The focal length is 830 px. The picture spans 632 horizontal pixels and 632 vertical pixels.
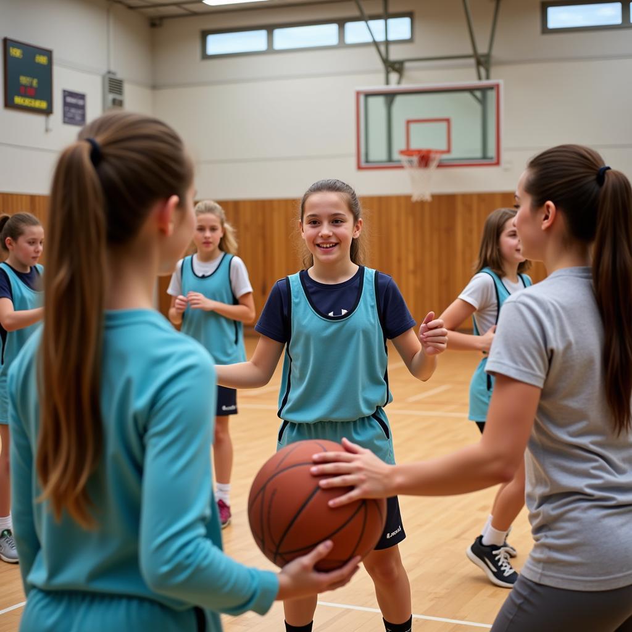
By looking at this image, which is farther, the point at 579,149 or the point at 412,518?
the point at 412,518

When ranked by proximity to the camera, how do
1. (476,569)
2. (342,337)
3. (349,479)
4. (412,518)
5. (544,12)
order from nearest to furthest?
1. (349,479)
2. (342,337)
3. (476,569)
4. (412,518)
5. (544,12)

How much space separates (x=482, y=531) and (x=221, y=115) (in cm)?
1152

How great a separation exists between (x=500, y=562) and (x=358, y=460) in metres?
2.54

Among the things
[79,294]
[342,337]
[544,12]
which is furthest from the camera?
[544,12]

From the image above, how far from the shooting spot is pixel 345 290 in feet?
9.27

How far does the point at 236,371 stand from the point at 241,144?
12.0 meters

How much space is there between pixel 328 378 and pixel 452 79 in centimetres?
1114

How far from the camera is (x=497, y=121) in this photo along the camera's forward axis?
1181 centimetres

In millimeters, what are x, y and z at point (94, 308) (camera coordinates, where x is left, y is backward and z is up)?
(338, -1260, 11)

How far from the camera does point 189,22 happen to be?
14352 millimetres

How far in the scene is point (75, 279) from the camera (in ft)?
4.14

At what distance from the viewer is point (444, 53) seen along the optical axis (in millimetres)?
12961

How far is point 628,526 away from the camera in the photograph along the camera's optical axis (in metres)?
1.68

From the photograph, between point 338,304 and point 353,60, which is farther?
point 353,60

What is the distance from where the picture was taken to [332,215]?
9.39 ft

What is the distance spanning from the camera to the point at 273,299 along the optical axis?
9.27ft

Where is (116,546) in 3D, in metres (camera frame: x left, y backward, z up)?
(0.31, -1.27, -0.35)

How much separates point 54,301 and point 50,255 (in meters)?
0.08

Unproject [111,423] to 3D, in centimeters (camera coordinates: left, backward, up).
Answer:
(31, -125, -16)

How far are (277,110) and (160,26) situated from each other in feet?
8.71

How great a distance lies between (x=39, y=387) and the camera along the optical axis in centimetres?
130
